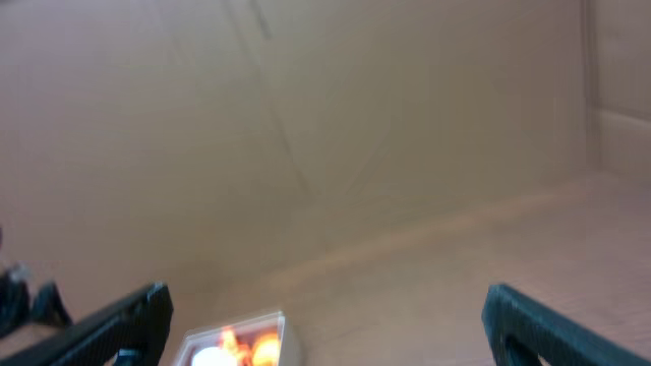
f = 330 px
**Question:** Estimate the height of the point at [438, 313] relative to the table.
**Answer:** 0 millimeters.

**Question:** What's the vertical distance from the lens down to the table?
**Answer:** 468 millimeters.

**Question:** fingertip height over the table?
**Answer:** 405 millimeters.

